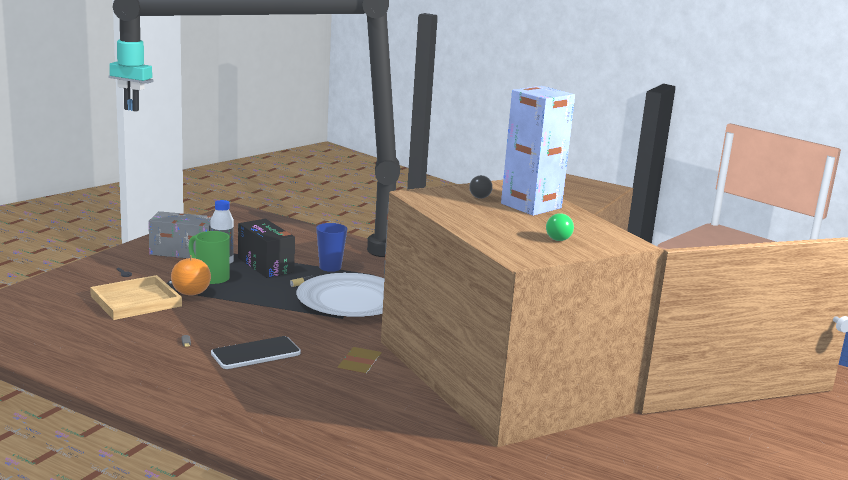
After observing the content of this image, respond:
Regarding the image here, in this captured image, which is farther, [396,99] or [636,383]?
[396,99]

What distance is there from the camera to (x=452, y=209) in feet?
5.56

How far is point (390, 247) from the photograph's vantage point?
178.0 cm

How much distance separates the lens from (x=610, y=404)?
1640 millimetres

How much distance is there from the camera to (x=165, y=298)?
1966 mm

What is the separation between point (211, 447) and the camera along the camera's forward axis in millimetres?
1496

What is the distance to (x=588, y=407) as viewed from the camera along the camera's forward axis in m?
1.62

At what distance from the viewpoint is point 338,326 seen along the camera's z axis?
1907mm

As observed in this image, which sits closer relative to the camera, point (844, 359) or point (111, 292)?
point (111, 292)

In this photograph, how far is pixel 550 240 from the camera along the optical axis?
1.58 metres

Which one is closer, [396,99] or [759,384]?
[759,384]

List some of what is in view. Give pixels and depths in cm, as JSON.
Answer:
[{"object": "card", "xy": [359, 360], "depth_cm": 178.3}, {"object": "plate", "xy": [344, 294], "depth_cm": 203.5}]

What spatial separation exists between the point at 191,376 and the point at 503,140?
154.28 inches

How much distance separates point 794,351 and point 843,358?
95.8cm

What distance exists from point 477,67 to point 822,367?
3.89 m

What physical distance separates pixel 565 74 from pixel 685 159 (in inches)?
30.01

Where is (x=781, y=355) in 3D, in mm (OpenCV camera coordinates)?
(601, 194, 1724)

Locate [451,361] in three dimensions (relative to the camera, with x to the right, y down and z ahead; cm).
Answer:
(4.4, 19.4, 163.6)
